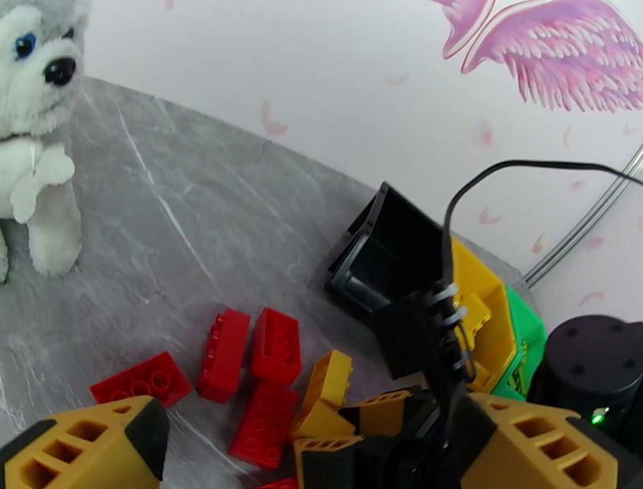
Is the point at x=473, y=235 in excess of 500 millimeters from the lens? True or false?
true

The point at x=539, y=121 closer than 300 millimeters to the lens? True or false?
false

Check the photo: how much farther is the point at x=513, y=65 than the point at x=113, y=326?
Close to 207 millimeters.

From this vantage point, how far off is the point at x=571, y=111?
Close to 466 millimeters.

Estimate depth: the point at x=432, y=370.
Its depth is about 160 millimeters.

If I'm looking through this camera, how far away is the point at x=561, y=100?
It's roughly 454 millimeters from the lens.

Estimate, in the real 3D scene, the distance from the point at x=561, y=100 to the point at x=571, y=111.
The distance is about 44 millimeters.

